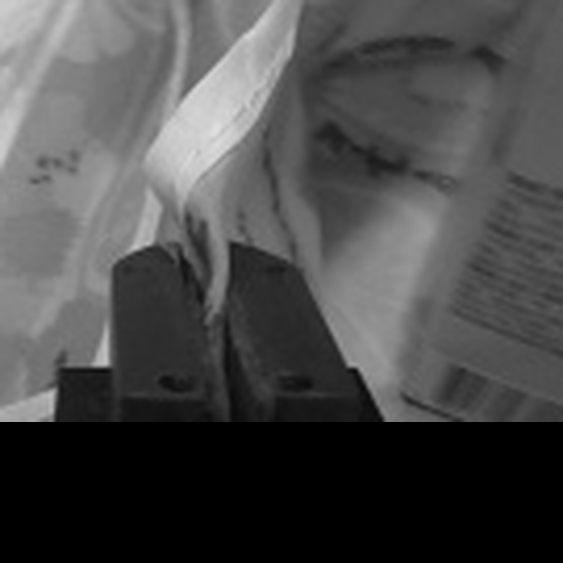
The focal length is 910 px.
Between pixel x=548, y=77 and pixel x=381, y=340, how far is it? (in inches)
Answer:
about 3.4 in
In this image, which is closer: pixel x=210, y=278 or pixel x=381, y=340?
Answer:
pixel x=210, y=278
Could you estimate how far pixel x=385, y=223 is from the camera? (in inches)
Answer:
about 7.7 in
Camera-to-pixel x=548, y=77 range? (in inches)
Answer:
about 4.1 in
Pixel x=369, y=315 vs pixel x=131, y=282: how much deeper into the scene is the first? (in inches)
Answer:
about 3.2 in
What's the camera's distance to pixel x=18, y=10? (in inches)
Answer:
about 9.0 in
